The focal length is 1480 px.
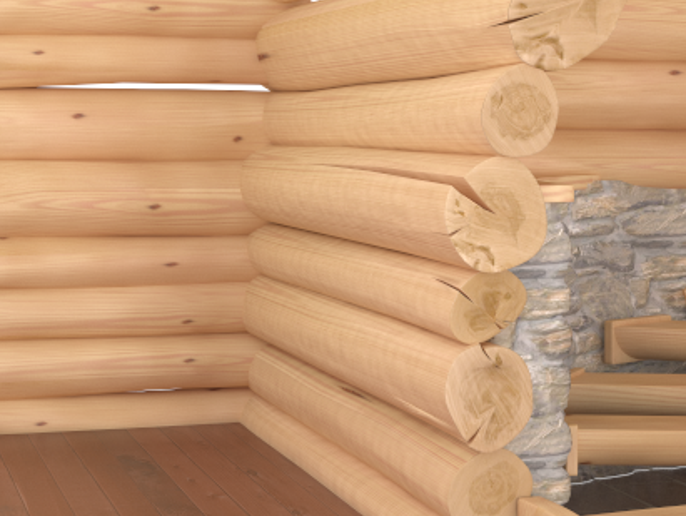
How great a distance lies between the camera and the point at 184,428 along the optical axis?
8637mm

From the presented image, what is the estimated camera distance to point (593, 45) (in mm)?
5684

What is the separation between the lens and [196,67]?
28.3ft

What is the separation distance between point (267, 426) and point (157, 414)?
760 mm

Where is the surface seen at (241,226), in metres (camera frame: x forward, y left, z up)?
(8.74, 0.60, 0.19)

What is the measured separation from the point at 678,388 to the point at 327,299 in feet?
5.92

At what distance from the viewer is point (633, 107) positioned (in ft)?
24.3

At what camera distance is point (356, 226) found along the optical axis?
270 inches

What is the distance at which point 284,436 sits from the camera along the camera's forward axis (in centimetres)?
800

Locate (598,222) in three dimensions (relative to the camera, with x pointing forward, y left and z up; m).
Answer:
(7.45, -1.26, 0.18)

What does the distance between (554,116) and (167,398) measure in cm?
378

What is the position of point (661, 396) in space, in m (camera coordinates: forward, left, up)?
(6.92, -1.45, -0.62)

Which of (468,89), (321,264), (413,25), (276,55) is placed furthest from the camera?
(276,55)

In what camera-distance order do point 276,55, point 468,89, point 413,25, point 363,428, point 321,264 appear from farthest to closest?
point 276,55
point 321,264
point 363,428
point 413,25
point 468,89

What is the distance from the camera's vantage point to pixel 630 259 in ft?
24.8

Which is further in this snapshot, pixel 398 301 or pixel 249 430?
pixel 249 430

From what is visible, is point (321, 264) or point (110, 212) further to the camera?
point (110, 212)

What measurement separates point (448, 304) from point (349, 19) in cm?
180

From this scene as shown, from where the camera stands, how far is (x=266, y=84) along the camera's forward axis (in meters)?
8.88

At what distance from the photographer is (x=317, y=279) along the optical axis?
24.7 feet

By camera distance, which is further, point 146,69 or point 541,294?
point 146,69

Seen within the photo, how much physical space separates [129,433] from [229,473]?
115 cm

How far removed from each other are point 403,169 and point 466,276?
647mm
